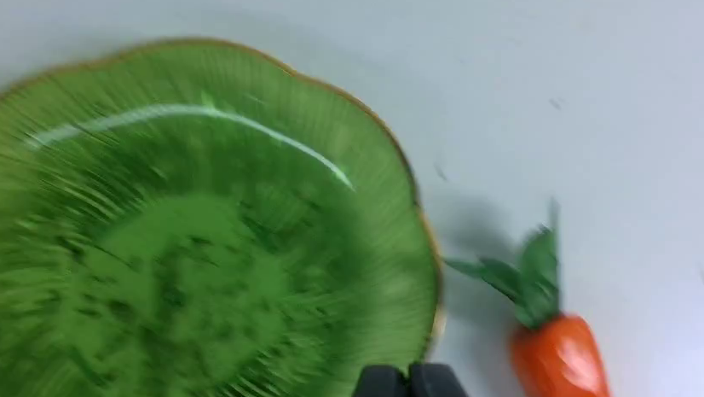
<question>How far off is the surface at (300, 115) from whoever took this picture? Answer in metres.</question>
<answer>approx. 0.373m</answer>
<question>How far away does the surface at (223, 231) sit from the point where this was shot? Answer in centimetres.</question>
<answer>approx. 36.1cm</answer>
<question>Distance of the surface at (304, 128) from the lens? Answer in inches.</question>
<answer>approx. 14.6in</answer>
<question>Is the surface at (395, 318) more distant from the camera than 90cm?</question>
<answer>no</answer>
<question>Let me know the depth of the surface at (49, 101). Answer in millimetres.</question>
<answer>approx. 365mm</answer>
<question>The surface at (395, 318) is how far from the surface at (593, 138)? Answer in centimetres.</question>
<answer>approx. 14.6cm</answer>
